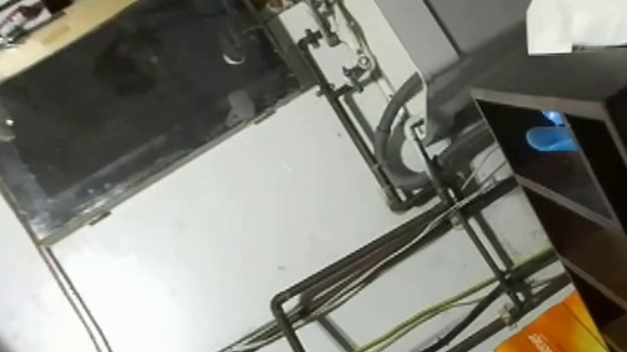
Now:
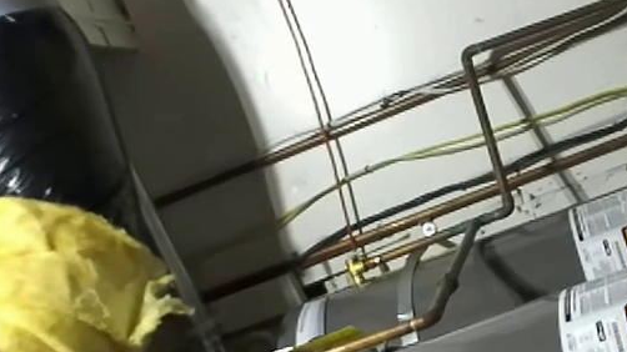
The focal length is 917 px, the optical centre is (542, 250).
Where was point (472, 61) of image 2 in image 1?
[283, 309]
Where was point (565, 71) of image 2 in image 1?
[379, 299]
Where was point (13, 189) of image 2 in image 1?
out of view
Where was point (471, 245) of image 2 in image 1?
out of view
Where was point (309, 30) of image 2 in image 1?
[99, 313]
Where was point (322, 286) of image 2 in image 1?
out of view
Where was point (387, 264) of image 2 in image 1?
out of view
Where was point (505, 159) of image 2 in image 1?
out of view
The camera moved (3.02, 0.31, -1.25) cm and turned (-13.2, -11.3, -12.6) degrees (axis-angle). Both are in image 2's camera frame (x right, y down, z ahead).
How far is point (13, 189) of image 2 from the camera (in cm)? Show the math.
Same point in image 1: out of view, so can't triangulate
Depth ~ 201.6 cm
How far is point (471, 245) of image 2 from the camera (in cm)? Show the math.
Same point in image 1: out of view, so can't triangulate
Depth ~ 215.5 cm
